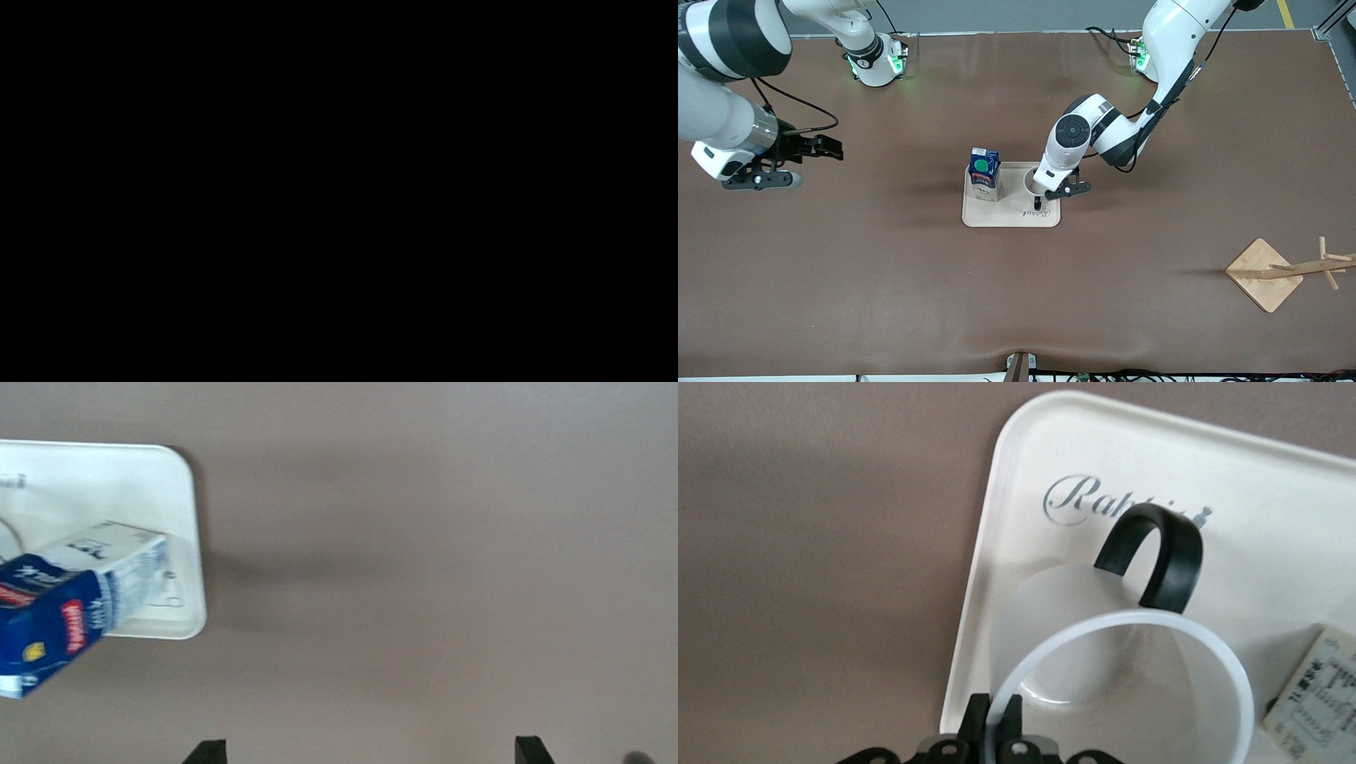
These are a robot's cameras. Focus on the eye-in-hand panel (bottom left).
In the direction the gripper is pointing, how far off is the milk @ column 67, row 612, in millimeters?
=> The axial distance from the jaws to the milk @ column 67, row 612 is 232 millimeters.
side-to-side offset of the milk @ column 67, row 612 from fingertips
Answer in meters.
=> The TCP must translate sideways to align with the milk @ column 67, row 612, by 0.260 meters to the left.
